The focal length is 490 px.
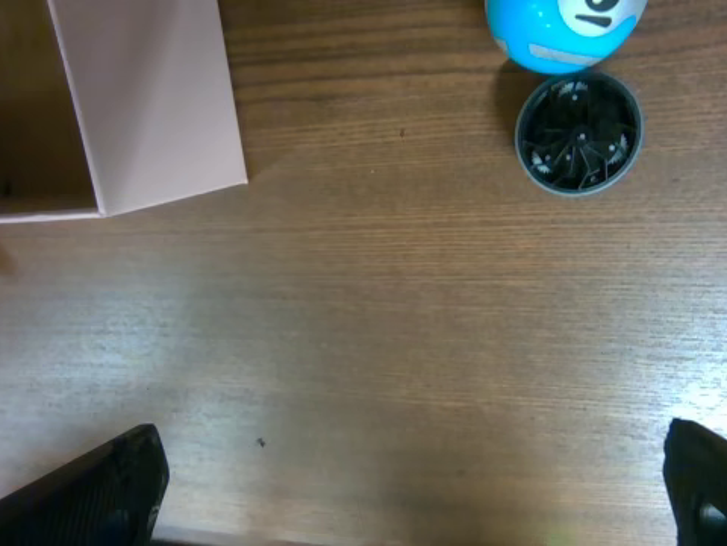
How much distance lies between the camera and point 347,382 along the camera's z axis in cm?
30.4

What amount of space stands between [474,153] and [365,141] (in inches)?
2.23

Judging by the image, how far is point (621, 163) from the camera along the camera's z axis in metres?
0.20

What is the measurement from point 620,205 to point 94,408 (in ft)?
1.24

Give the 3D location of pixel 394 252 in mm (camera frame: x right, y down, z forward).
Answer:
(18, -11, 269)

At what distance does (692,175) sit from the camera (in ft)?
0.70

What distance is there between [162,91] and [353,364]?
0.18 m

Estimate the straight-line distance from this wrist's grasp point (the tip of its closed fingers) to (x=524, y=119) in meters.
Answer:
0.17

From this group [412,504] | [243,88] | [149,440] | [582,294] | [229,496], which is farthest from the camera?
[229,496]

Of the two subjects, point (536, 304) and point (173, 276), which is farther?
point (173, 276)

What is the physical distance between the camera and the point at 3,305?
36.9 centimetres

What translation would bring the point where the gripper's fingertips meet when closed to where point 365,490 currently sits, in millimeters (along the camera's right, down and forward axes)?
(-5, 109, 231)

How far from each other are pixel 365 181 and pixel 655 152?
14.1 centimetres

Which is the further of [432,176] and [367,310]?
[367,310]

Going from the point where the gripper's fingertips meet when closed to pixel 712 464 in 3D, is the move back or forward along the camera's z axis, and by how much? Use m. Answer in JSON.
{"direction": "back", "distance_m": 0.021}

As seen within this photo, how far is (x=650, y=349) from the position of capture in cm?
24.4

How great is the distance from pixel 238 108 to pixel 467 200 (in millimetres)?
133

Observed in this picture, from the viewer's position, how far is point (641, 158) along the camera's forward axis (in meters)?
0.22

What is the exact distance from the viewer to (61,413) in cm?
38.7

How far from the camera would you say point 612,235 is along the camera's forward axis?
233 millimetres

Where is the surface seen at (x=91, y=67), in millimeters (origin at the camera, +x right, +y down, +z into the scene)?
(-98, -74, 184)

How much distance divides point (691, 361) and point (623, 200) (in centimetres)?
9.2

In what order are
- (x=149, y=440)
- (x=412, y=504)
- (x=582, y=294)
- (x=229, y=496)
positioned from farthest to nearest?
1. (x=229, y=496)
2. (x=412, y=504)
3. (x=582, y=294)
4. (x=149, y=440)

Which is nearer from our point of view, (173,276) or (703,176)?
(703,176)

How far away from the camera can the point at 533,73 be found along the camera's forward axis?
0.22 meters

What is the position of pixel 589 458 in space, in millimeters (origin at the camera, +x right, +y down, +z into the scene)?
(130, 107, 272)

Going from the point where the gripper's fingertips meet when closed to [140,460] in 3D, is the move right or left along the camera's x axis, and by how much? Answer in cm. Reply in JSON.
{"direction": "left", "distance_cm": 4.8}
